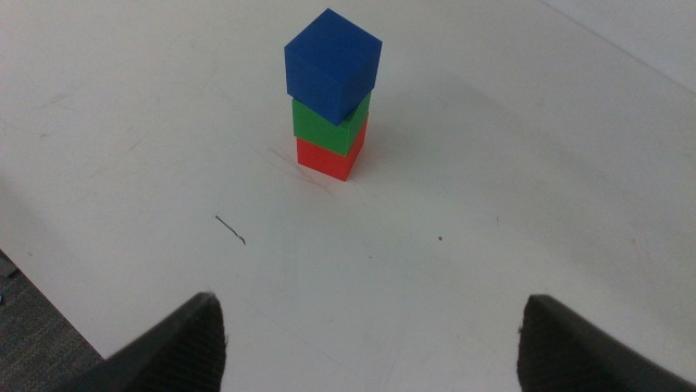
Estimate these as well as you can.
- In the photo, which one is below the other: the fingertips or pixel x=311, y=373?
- Pixel x=311, y=373.
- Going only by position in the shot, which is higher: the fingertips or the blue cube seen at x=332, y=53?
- The blue cube seen at x=332, y=53.
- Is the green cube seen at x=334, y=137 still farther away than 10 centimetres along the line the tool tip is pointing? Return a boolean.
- True
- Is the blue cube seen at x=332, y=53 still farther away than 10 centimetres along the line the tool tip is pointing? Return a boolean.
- True
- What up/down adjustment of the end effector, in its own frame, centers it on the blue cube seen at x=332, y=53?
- Up 4.7 centimetres.
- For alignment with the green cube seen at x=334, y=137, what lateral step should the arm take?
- Left 1.8 centimetres.
